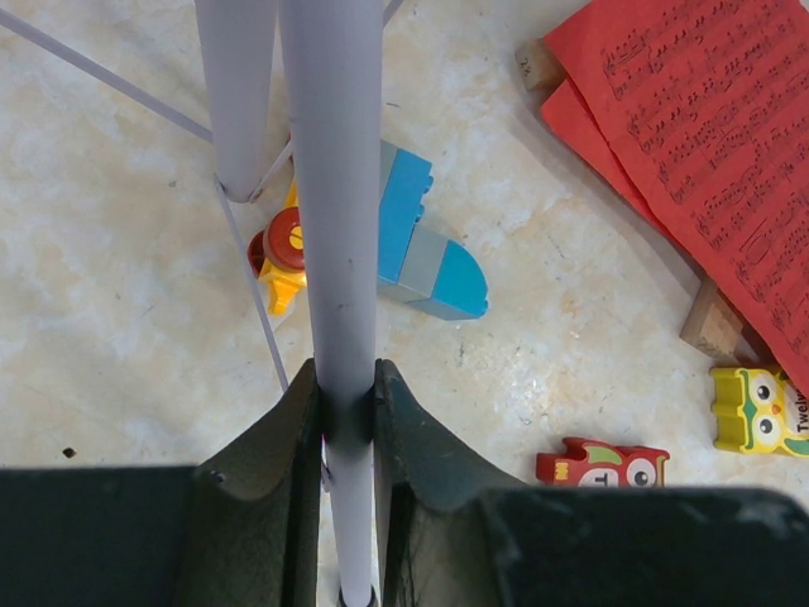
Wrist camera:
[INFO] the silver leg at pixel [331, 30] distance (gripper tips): 10 centimeters
